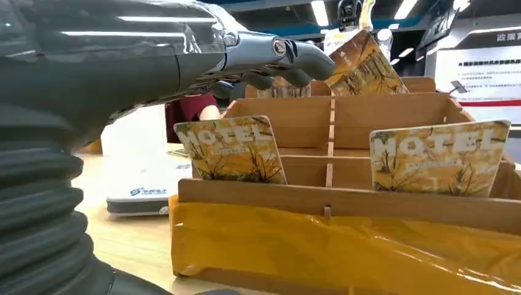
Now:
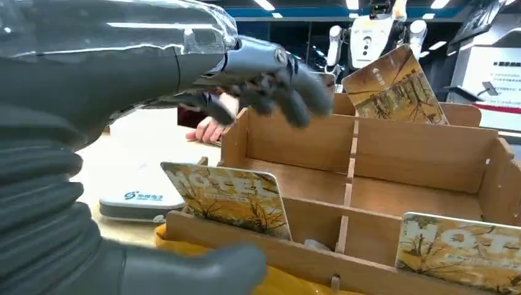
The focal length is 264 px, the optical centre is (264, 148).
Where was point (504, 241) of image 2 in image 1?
[442, 139]
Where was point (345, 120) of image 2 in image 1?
[323, 100]
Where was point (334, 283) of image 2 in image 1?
[326, 212]
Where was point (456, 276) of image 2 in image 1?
[419, 185]
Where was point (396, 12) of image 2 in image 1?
[362, 23]
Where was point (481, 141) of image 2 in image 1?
[436, 102]
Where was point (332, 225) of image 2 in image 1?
[320, 176]
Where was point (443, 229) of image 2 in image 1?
[400, 140]
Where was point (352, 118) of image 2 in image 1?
[329, 97]
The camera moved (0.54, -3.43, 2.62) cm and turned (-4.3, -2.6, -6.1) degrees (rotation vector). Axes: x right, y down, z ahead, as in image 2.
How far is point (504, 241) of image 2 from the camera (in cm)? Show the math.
Match in image 1: (442, 139)
Lens distortion: small
With the camera's turn undone = (442, 139) rotated by (4.3, 2.6, 6.1) degrees = (462, 139)
Parallax in y = 139 − 241 = -102 px
Pixels from centre = 139 − 148 = -9 px
Depth = (focal length × move down − pixels from centre × move ahead) / parallax = (264 × (-3.43) − (-9) × 2.62) / (-102) = (-905.52 − (-23.58)) / (-102) = -881.94 / (-102) = 8.6 cm
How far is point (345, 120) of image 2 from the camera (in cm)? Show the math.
Match in image 1: (323, 100)
Lens distortion: small
With the camera's turn undone = (323, 100) rotated by (4.3, 2.6, 6.1) degrees = (343, 86)
Parallax in y = 86 − 120 = -34 px
Pixels from centre = 86 − 148 = -62 px
Depth = (focal length × move down − pixels from centre × move ahead) / parallax = (264 × (-3.43) − (-62) × 2.62) / (-34) = (-905.52 − (-162.44)) / (-34) = -743.08 / (-34) = 21.9 cm
